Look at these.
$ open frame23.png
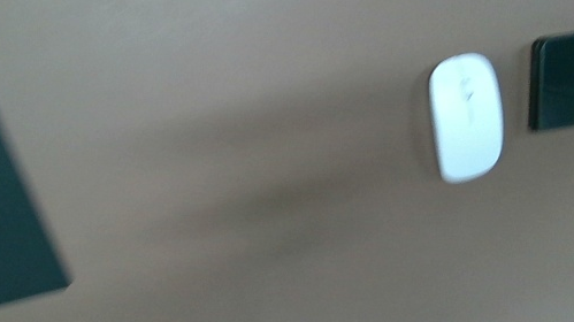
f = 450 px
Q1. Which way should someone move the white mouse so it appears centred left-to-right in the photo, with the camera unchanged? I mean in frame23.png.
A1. left

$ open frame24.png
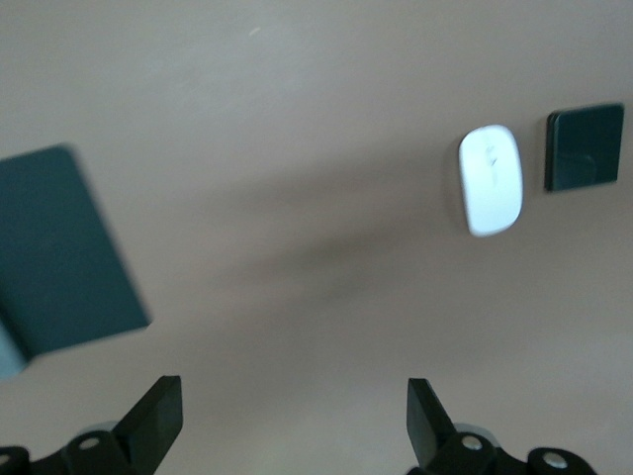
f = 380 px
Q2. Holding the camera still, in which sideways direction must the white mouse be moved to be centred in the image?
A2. left

